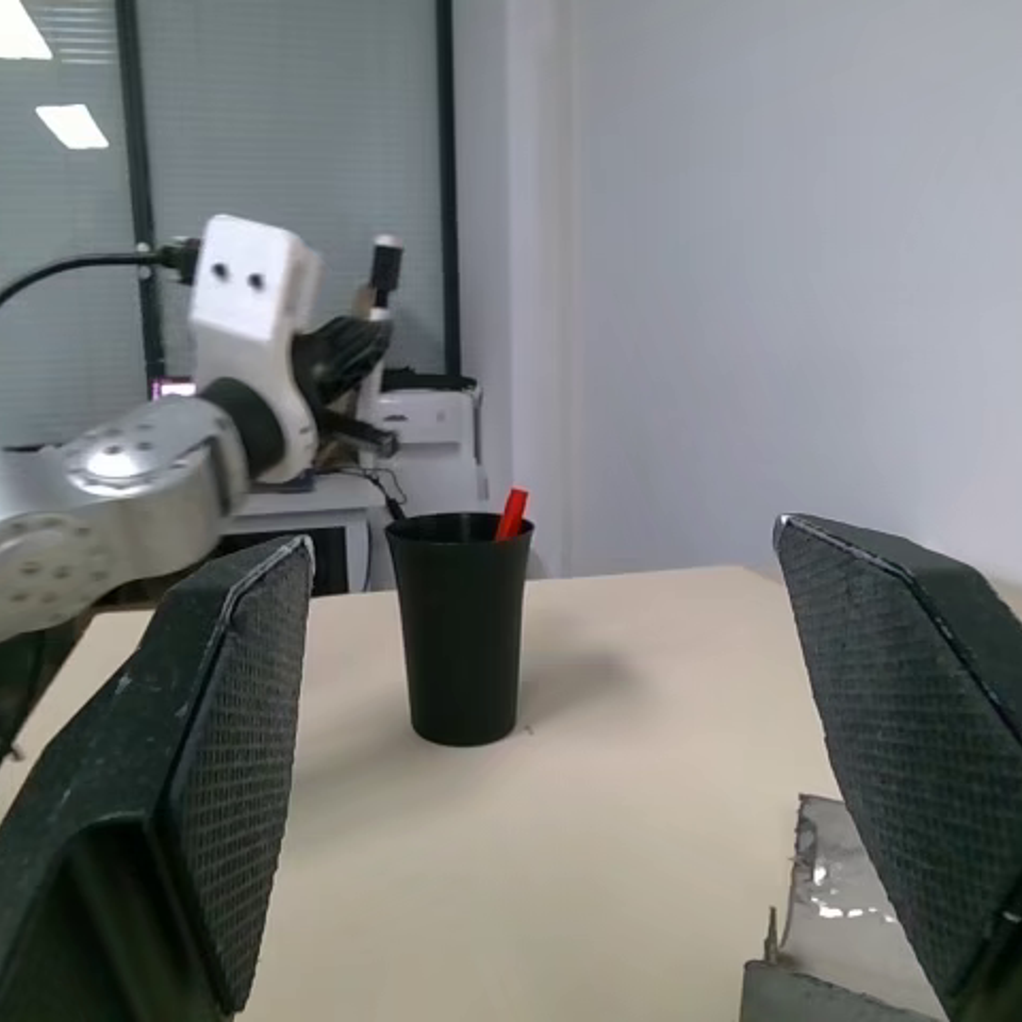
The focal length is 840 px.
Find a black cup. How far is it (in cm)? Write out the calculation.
Pixel: (477, 648)
Edges: (460, 514), (460, 746)
Span in pixels = 746 - 514 = 232 px
Real span: about 13.1 cm
Depth = focal length * real span / span in pixels = 840 * 13.1 / 232 = 47.4 cm
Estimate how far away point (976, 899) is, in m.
0.06
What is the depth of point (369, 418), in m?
0.43
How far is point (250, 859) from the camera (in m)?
0.07
